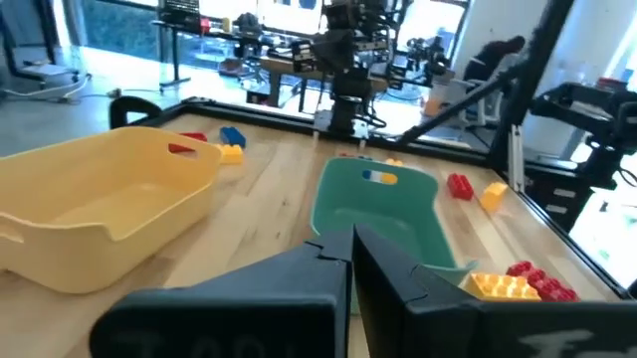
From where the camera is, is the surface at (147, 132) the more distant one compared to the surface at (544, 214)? No
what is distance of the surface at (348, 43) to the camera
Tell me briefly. Around 21.0 inches.
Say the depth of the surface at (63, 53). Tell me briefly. It's roughly 153.4 inches from the lens.
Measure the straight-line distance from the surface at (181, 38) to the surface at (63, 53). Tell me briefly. They're about 55.1 inches apart.
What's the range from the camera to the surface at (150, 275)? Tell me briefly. 11.9 inches, roughly.
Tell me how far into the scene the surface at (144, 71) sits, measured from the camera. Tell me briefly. Estimated at 163.9 inches.
